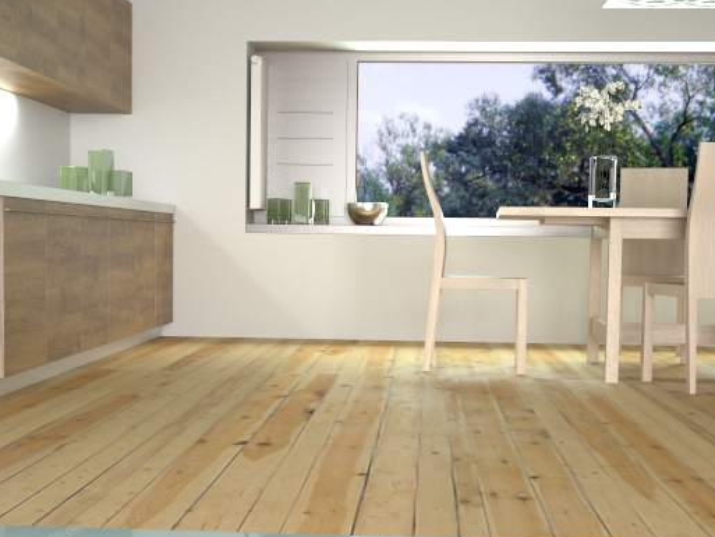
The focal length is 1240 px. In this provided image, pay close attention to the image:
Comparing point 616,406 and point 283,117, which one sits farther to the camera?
point 283,117

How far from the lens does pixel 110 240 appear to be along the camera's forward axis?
600cm

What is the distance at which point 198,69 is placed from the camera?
24.6 feet

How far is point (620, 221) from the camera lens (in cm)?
537

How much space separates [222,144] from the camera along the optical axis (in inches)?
295

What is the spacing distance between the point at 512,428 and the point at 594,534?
1.45m

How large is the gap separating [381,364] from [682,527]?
3417 mm

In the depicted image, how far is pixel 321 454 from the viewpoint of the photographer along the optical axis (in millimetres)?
3486

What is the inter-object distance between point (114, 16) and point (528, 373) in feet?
10.5

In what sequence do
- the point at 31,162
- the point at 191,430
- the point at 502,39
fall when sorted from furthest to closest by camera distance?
1. the point at 502,39
2. the point at 31,162
3. the point at 191,430

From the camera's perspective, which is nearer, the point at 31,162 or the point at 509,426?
the point at 509,426

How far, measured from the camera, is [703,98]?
25.5ft

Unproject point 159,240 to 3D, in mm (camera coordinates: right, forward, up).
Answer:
(-1145, 7134, 159)

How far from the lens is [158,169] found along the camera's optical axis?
296 inches

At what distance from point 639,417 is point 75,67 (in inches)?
137

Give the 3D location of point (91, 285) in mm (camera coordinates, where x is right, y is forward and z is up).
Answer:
(-1223, 5654, -78)

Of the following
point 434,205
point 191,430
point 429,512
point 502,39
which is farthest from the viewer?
point 502,39

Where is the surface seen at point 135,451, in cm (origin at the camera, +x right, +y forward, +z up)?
(-63, 348, -52)

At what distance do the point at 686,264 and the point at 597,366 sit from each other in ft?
3.77

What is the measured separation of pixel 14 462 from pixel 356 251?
4346 mm

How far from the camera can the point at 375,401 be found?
4.66m

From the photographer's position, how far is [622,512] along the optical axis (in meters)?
2.79

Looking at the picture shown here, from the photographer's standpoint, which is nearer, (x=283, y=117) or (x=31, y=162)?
(x=31, y=162)
